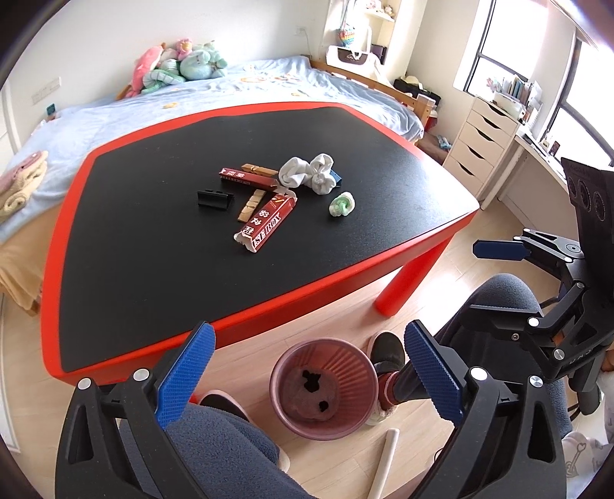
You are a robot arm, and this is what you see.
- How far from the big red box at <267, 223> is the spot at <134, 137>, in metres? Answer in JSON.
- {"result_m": 0.42}
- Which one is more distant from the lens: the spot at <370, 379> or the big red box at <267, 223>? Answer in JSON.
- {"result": "spot at <370, 379>"}
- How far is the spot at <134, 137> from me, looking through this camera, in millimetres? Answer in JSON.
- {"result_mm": 356}
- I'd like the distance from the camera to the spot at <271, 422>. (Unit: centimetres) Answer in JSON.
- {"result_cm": 50}
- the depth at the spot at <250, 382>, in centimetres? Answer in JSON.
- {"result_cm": 56}
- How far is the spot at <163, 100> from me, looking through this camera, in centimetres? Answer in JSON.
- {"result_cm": 70}
